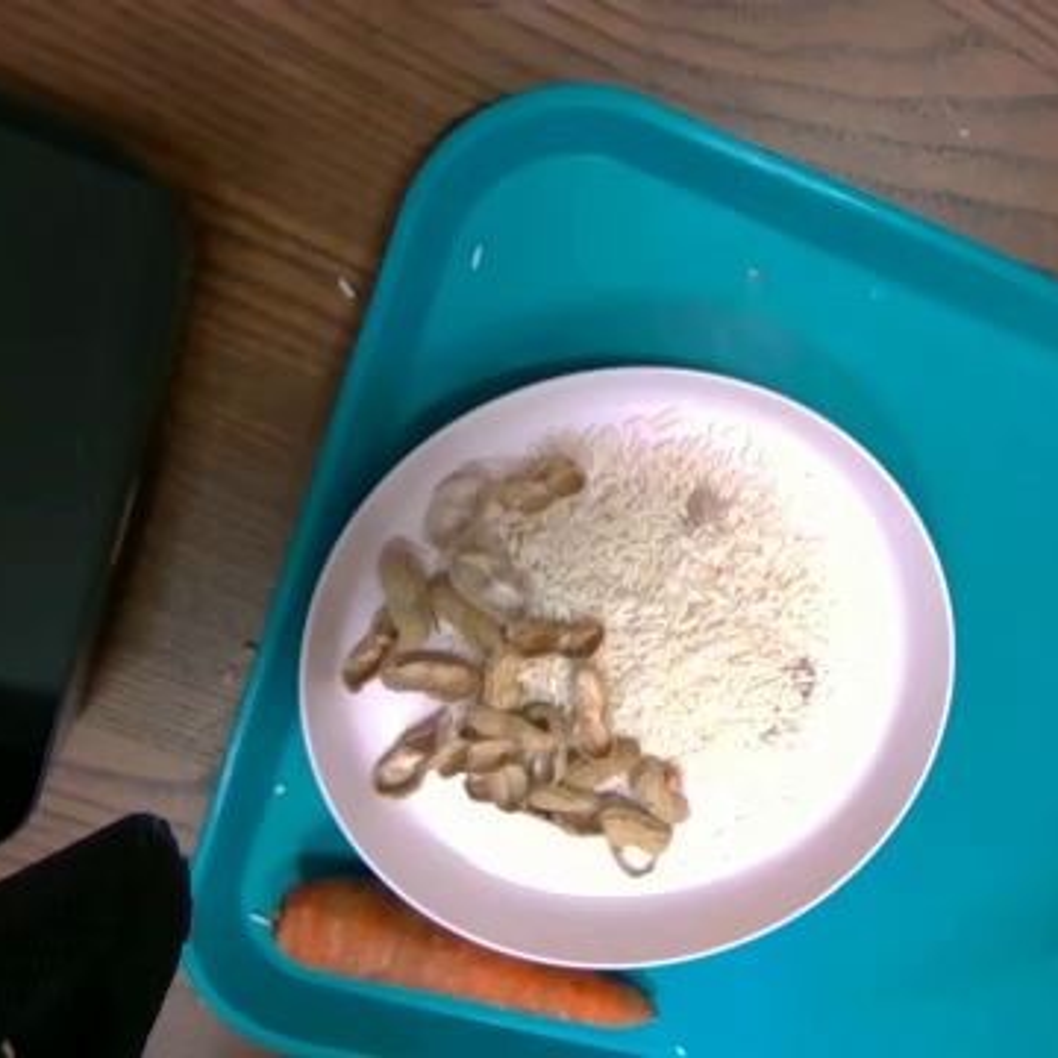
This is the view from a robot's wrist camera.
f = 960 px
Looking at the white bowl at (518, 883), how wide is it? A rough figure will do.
That'd be about 0.19 m.
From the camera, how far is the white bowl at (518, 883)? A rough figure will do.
The camera is 0.30 m from the white bowl at (518, 883).
